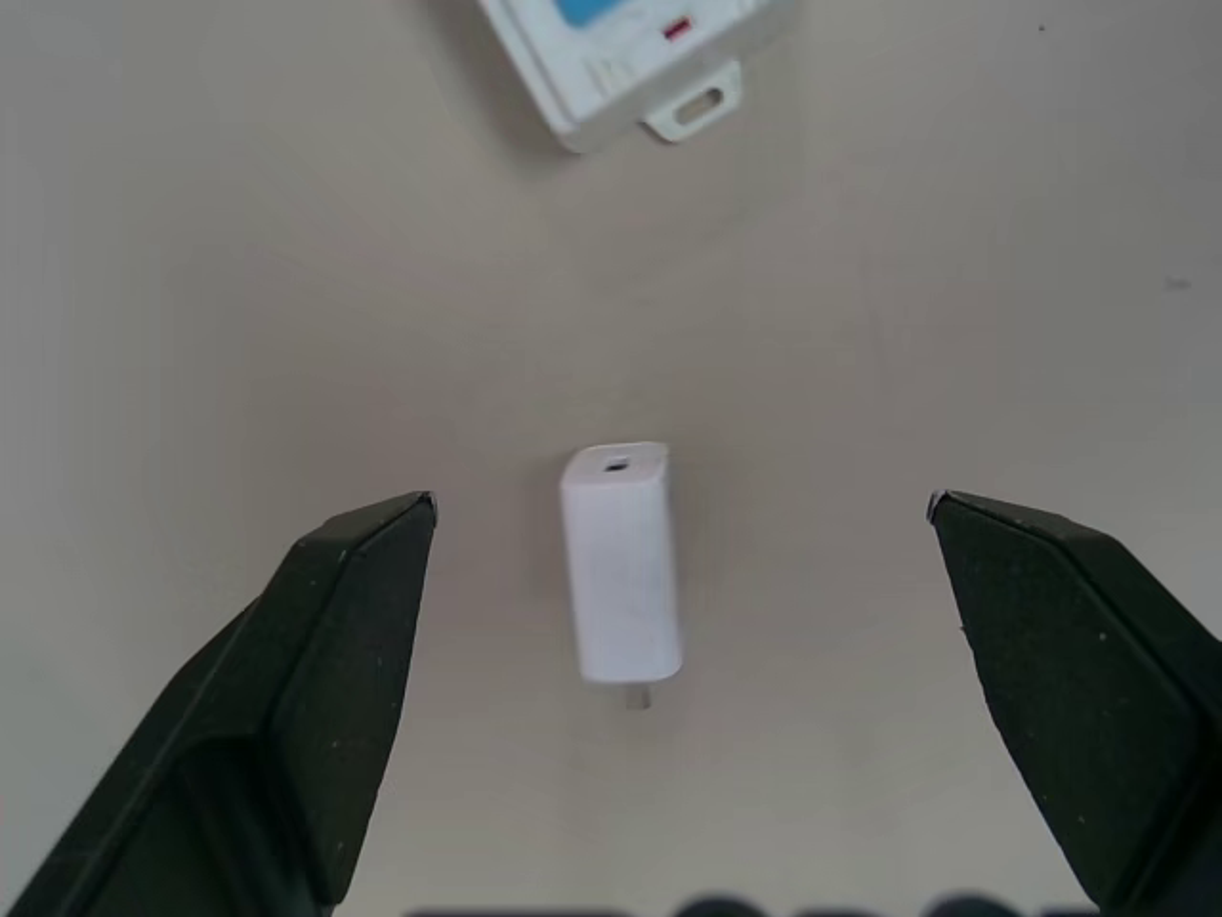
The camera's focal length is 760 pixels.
Length of the small boxy white plastic charger at (x=613, y=488)?
Options: 223 mm | 444 mm | 56 mm | 112 mm
=> 56 mm
How wide should I open the fingers to get around the small boxy white plastic charger at (x=613, y=488)?
=> 23 mm
